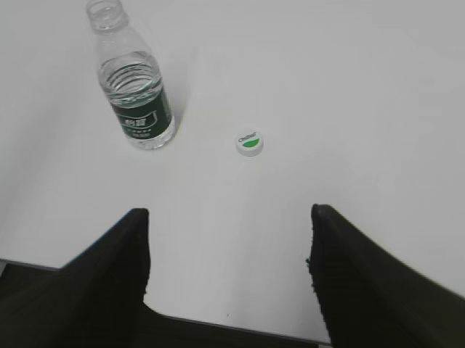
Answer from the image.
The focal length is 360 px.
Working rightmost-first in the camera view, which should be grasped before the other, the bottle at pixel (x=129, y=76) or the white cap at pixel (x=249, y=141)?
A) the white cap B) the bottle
A
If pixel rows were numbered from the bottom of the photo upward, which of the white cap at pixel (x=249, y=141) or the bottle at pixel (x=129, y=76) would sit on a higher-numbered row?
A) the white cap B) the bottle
B
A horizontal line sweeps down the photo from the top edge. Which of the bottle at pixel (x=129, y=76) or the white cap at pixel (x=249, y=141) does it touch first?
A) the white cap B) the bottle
B
